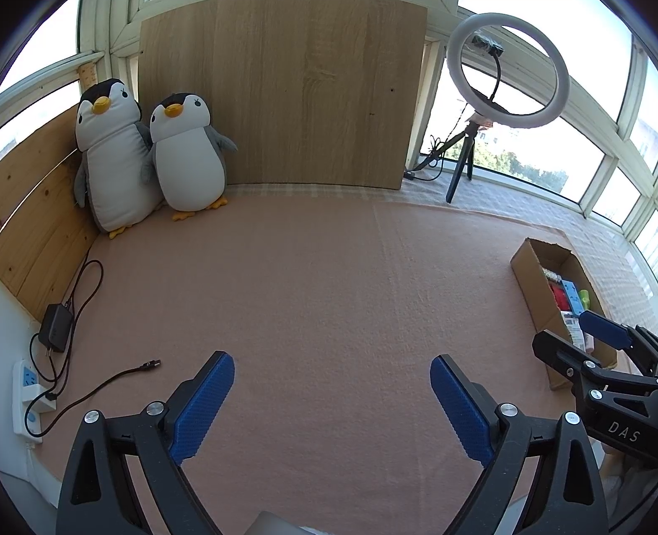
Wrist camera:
If I'm looking through this camera, how far away is point <272, 371>? A rough figure will do. Say it as you would aloud. Two hundred fifty-seven millimetres.
Depth comparison between point <422, 346> and point <291, 231>: which is farther? Point <291, 231>.
Quick one: depth of the upright pale wooden board at <285, 91>? A rough figure will do. Say it as you would aloud. Three hundred eighty-four millimetres.
How far away from the viewer does point <394, 454> sit? A rough figure will do. Say it as you would aloud. Two hundred four millimetres.
Point <143, 355> vs point <269, 119>: is the first one nearer the camera? Answer yes or no. Yes.
Now find how far the pink felt-covered tabletop at <331, 288> is from the upright pale wooden board at <285, 91>. A rough figure will do. Say it as you would aloud. Three hundred sixty millimetres.
Let me know the depth of the pink felt-covered tabletop at <331, 288>. A rough figure will do. Say it as you would aloud. Three hundred thirty-six millimetres.
How far does the camera sit from point <153, 303>? A rough figure will do. Say it as you would aloud. Two hundred ninety-four millimetres.
